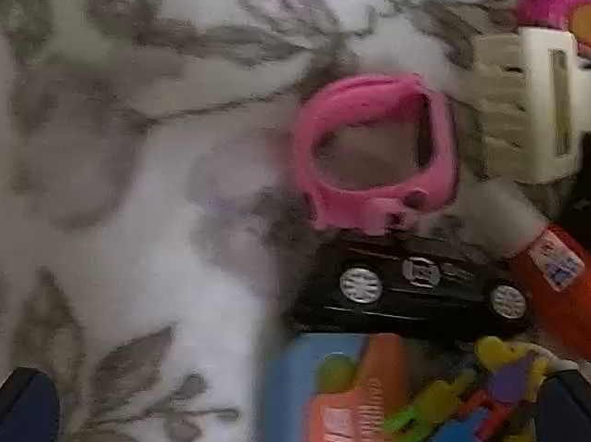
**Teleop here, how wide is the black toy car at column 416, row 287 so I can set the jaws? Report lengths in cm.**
It measures about 2.9 centimetres.

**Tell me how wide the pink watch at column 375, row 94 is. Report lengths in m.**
Around 0.048 metres, I'd say.

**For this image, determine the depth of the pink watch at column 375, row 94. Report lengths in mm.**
Maybe 186 millimetres.

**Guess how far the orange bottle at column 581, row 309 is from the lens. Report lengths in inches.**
6.7 inches from the camera.

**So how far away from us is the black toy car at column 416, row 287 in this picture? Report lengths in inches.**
Maybe 6.0 inches.

